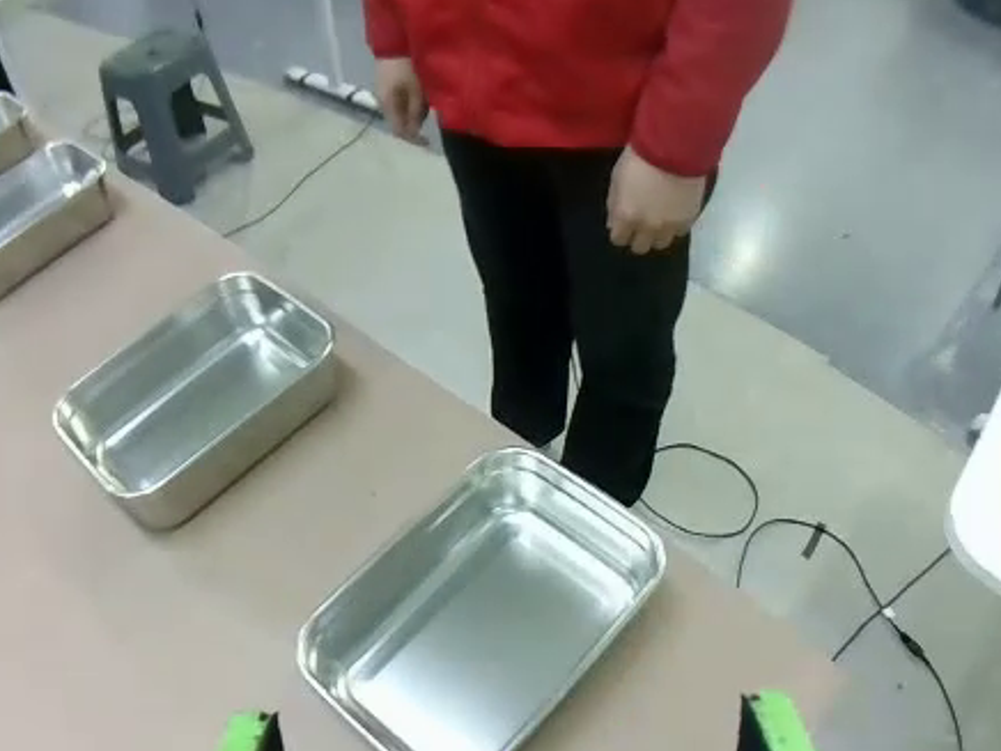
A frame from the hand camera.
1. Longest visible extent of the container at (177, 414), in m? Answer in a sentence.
I make the container at (177, 414) about 0.192 metres.
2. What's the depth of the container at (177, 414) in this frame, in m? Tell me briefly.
Roughly 0.578 metres.
